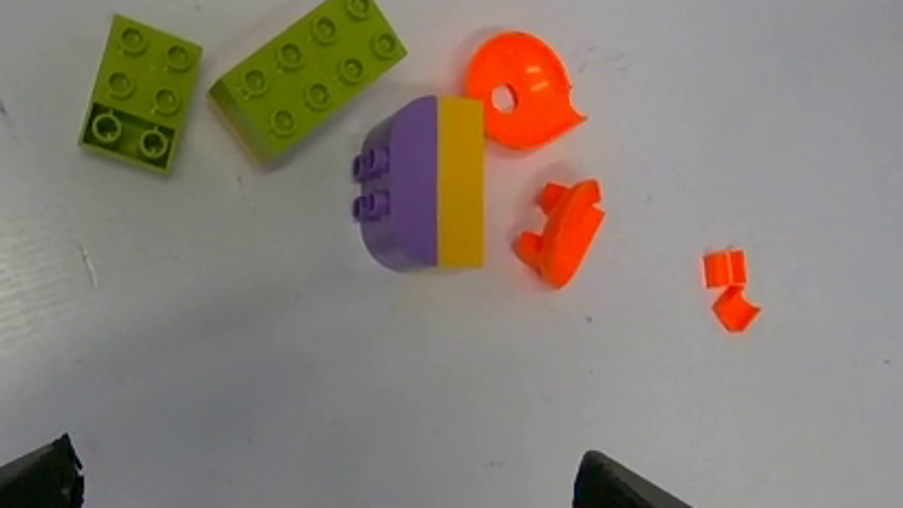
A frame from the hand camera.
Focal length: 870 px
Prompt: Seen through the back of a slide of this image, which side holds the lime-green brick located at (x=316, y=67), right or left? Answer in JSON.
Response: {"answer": "right"}

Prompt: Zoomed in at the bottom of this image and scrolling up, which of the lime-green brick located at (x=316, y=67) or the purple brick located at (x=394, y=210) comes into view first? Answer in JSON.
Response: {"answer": "the purple brick"}

